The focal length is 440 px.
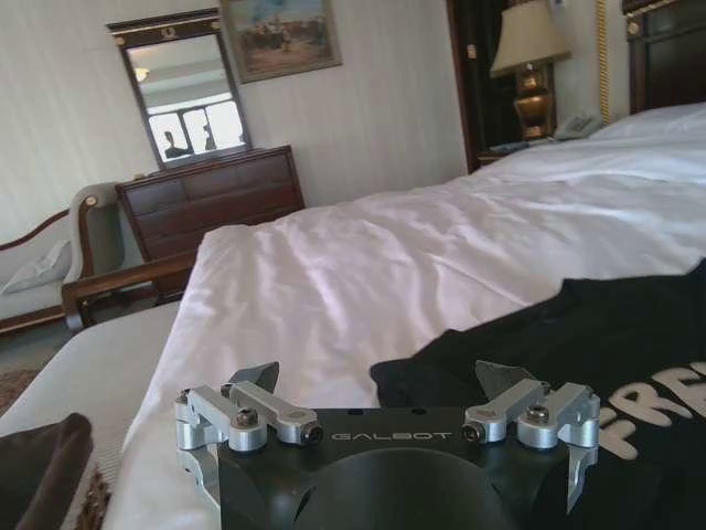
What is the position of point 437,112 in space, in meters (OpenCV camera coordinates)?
(0.698, -1.343, 3.672)

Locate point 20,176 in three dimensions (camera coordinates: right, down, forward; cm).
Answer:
(-229.7, -65.3, 297.0)

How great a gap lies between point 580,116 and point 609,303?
7.199ft

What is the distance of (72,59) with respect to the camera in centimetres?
290.2

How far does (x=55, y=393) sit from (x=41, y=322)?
6.365 ft

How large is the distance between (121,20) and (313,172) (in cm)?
165.6

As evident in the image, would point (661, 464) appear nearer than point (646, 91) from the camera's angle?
Yes

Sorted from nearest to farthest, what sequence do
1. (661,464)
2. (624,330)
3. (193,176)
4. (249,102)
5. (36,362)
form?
(661,464) < (624,330) < (36,362) < (193,176) < (249,102)

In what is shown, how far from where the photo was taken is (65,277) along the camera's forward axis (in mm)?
2606

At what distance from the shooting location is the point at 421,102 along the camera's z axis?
362.1cm

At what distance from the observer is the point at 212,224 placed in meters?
2.960

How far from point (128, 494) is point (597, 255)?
26.14 inches

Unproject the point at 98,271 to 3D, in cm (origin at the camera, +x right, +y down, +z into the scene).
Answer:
(-156.9, 0.0, 265.6)

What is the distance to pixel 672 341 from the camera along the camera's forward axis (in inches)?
15.72

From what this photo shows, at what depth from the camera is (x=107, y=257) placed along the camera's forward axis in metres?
2.794

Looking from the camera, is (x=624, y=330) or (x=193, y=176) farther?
(x=193, y=176)

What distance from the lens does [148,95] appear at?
3.053 metres

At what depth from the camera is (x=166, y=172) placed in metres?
2.898

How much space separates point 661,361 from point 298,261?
28.27 inches

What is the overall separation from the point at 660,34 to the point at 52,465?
254.6 centimetres

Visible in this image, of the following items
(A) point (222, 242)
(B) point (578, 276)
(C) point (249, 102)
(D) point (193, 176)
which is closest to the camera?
(B) point (578, 276)

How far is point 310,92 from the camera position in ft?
11.098

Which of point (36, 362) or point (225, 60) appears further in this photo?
point (225, 60)
